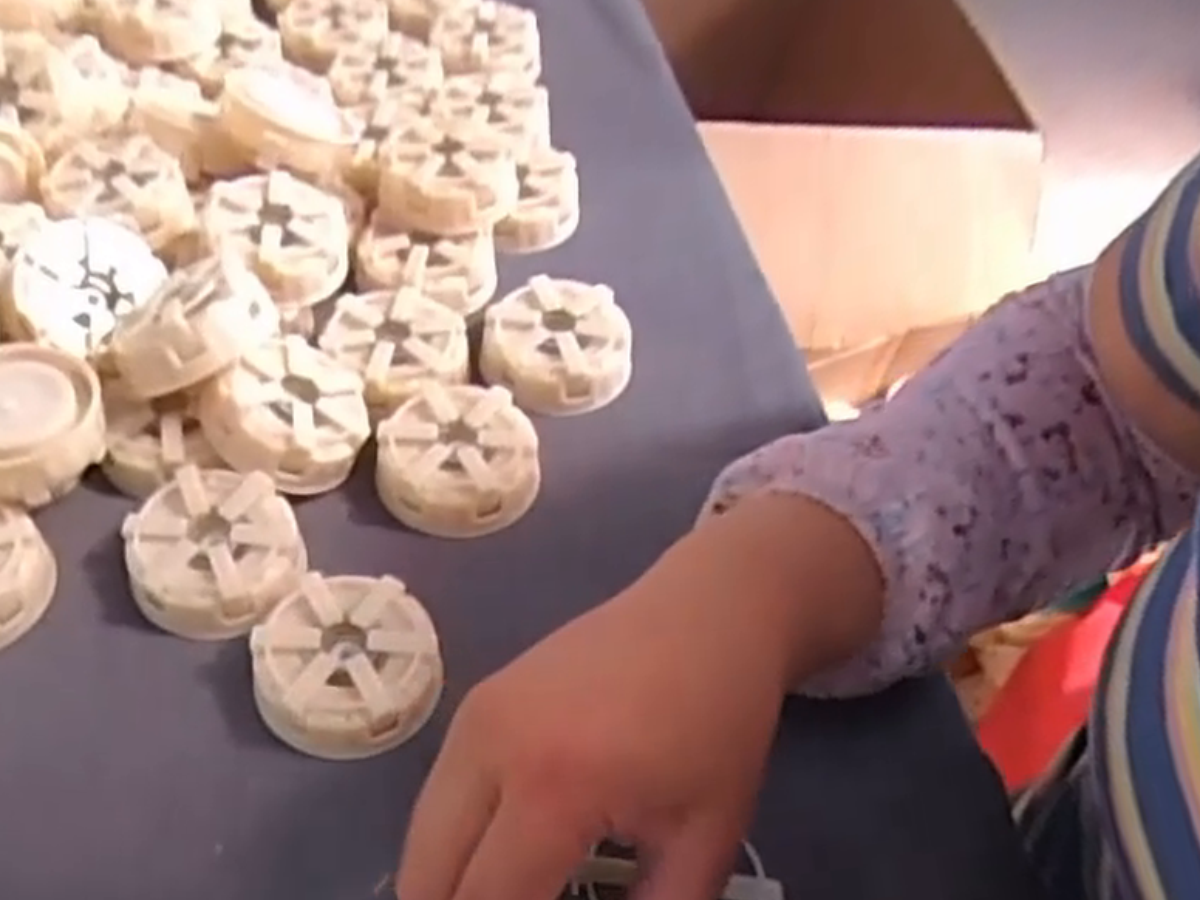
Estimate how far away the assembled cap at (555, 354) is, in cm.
51.0
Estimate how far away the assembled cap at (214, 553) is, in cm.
44.0
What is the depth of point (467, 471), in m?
0.460
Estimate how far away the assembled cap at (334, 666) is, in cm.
41.0
